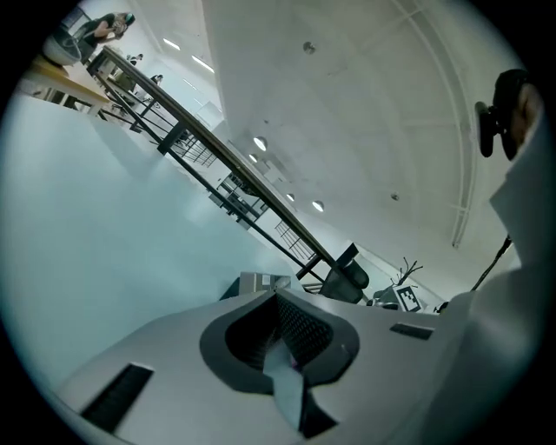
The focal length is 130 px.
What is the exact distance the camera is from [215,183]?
6.429 m

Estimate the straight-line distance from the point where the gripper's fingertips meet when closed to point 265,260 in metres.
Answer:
0.523

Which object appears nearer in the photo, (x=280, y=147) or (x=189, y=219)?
(x=189, y=219)

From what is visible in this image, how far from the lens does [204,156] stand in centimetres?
504.3

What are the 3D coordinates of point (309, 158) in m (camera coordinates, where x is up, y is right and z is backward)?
(2.221, 1.118, -4.228)

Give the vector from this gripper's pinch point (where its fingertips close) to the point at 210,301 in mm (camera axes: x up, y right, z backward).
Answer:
(-86, -126, -88)

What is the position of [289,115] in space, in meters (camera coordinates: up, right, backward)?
(3.131, 0.357, -3.191)

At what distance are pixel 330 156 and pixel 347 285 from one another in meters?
3.710

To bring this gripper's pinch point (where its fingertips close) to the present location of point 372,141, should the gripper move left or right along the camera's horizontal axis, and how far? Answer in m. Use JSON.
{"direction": "right", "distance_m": 2.118}

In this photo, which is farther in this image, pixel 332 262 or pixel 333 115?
pixel 333 115

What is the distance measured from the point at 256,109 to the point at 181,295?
5267 mm

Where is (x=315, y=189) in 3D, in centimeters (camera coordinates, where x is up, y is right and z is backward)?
(141.8, 162.0, -534.2)

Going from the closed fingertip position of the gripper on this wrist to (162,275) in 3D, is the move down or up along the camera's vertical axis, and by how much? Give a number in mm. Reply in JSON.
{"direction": "down", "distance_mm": 30}

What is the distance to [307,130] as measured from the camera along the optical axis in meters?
3.323

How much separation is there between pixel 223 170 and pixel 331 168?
5344 millimetres

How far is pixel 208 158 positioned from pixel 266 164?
2.841m

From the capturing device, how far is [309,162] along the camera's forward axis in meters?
4.382

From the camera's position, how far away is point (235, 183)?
7130 mm

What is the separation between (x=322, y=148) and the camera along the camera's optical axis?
11.507 feet

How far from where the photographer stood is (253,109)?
351.3cm

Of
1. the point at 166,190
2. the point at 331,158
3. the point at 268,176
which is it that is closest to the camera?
the point at 166,190

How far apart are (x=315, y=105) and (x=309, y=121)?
531 millimetres

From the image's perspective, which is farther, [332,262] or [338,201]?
[338,201]

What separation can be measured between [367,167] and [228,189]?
257.03 inches

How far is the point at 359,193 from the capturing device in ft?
12.380

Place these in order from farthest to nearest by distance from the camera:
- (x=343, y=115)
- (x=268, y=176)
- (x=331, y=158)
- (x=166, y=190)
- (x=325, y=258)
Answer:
(x=268, y=176) → (x=331, y=158) → (x=343, y=115) → (x=325, y=258) → (x=166, y=190)

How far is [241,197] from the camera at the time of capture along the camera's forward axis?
7489mm
